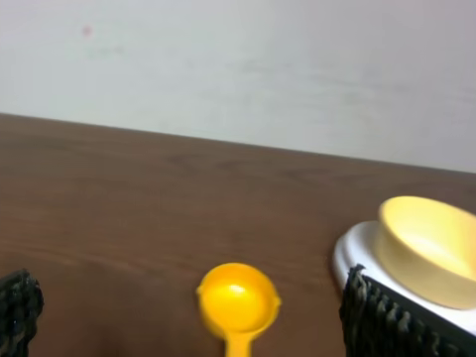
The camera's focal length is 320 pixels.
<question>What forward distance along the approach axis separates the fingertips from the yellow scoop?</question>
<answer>Around 0.150 m forward.</answer>
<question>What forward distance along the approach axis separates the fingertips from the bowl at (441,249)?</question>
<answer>Around 0.187 m forward.</answer>
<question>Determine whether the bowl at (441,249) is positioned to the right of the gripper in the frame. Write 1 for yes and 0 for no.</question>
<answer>1</answer>
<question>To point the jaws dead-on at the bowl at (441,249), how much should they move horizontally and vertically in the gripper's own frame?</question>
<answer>It's 0.249 m right and 0.132 m down.</answer>
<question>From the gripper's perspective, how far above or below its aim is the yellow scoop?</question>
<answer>Just 0.158 m down.</answer>
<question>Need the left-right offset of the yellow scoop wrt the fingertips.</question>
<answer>Roughly 0.041 m right for the yellow scoop.</answer>
